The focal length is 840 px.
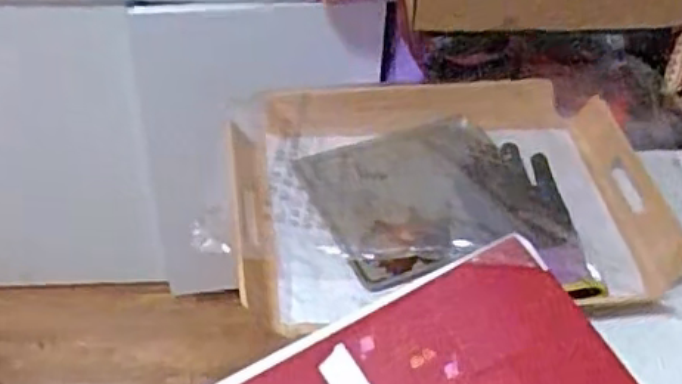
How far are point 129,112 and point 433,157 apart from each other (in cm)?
58.7

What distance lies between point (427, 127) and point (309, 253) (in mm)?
219

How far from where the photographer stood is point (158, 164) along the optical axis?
1.385m

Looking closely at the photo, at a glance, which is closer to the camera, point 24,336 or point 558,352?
point 558,352

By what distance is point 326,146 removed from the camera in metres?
0.929

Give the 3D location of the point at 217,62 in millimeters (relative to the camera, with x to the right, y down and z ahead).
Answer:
(-182, -191, 1230)

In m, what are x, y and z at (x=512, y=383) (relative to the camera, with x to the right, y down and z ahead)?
(0.142, 0.157, 0.695)

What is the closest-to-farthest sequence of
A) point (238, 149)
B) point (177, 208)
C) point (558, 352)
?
point (558, 352), point (238, 149), point (177, 208)

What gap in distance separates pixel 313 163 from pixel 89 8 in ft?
1.503

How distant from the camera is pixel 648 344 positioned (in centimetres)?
77.1

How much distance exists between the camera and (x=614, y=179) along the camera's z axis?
884 millimetres

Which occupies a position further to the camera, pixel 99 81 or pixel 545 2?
pixel 99 81

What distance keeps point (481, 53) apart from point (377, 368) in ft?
1.718

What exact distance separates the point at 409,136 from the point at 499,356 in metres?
0.299

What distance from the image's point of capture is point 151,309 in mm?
1584

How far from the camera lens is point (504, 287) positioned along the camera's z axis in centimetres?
73.5

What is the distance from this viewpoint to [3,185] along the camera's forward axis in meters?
1.367

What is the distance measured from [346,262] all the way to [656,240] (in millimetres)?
309

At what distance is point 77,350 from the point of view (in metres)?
1.554

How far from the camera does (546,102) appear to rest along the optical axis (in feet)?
3.269

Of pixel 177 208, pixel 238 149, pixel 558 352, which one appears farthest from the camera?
pixel 177 208

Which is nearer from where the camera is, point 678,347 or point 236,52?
point 678,347

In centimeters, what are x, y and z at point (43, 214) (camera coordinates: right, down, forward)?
(-50.7, 3.8, 143.5)
